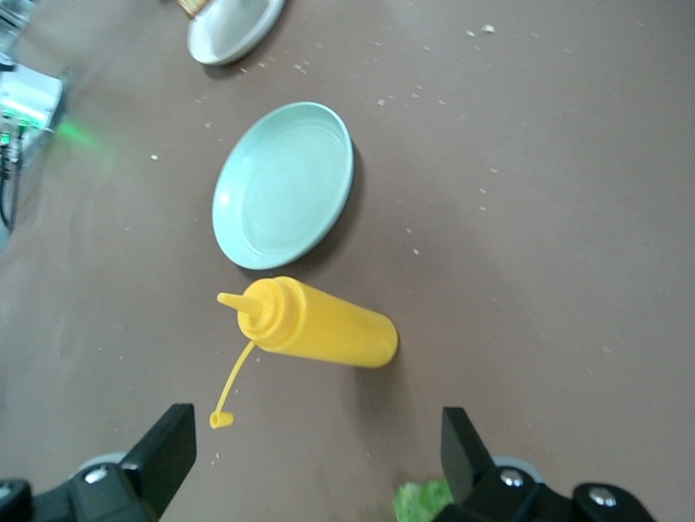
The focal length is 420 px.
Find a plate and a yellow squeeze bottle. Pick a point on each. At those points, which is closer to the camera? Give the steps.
Plate: pixel (286, 176), depth ≈ 49.0 cm
Yellow squeeze bottle: pixel (288, 318), depth ≈ 24.3 cm
Depths: 24.3 < 49.0
Answer: yellow squeeze bottle
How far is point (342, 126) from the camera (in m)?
0.430
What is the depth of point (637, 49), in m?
0.321
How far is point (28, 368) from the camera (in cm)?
71.3
